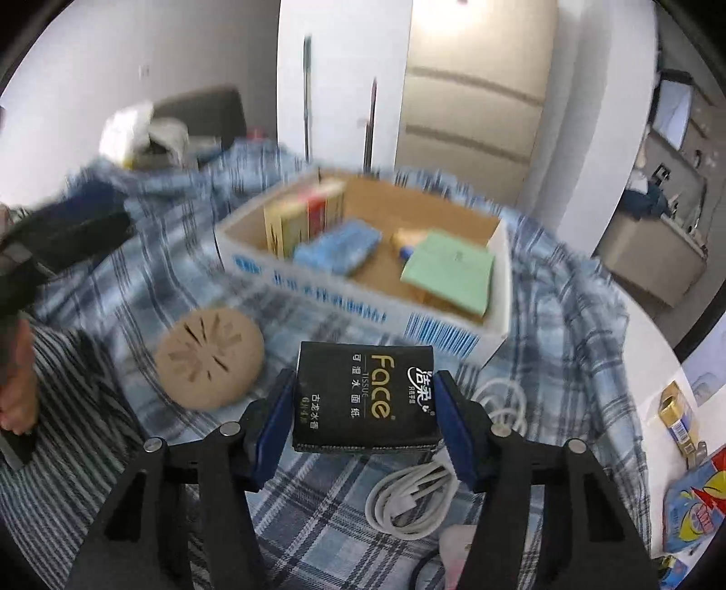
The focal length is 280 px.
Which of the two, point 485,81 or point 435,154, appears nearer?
point 485,81

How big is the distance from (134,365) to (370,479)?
7.18 inches

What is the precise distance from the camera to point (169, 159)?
36.1 centimetres

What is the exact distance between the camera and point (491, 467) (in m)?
0.06

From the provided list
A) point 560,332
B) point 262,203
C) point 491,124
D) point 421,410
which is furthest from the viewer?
point 491,124

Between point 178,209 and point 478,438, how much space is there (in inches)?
15.21

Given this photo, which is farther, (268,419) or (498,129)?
(498,129)

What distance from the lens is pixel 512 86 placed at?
2.098ft

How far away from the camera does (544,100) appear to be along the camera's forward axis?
0.62m

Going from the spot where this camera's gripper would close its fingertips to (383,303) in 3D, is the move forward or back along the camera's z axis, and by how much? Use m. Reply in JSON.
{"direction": "forward", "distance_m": 0.051}

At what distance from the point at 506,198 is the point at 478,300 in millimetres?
979

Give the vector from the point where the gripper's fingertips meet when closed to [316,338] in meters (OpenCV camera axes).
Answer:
(-0.033, -0.011, 0.068)

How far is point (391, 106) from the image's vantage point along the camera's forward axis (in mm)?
1256

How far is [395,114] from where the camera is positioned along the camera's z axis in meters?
1.29

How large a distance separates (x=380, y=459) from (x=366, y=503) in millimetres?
28

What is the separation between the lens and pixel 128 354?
15.2 cm

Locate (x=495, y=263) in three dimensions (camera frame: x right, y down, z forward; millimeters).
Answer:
(132, -40, 251)

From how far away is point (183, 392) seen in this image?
0.457ft

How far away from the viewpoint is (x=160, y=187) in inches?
11.31

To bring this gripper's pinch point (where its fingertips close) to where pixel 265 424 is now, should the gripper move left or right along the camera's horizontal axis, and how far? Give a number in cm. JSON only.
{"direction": "left", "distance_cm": 3.1}

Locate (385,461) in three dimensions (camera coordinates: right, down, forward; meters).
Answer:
(0.014, 0.090, 0.140)

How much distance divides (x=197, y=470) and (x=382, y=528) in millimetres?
101

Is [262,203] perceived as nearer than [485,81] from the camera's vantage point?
Yes

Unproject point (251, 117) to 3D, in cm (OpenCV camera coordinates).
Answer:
(-125.5, -211.4, 247.9)

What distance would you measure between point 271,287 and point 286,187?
131 mm

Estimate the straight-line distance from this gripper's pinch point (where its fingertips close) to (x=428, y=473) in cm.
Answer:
6.7

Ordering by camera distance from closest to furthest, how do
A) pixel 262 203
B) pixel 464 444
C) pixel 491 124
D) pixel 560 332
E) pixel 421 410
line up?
pixel 464 444, pixel 421 410, pixel 560 332, pixel 262 203, pixel 491 124
